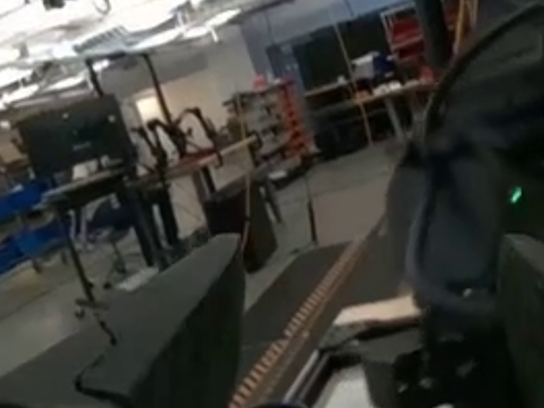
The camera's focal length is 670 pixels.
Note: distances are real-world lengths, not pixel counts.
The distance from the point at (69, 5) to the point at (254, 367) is 13.1 feet.
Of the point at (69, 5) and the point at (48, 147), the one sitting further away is the point at (69, 5).
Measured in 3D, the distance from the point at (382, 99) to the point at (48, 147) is 8.7 feet.
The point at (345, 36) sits 17.8 feet from the camera.
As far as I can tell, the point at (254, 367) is 9.4 feet from the camera.
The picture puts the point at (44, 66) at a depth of 18.8 feet.
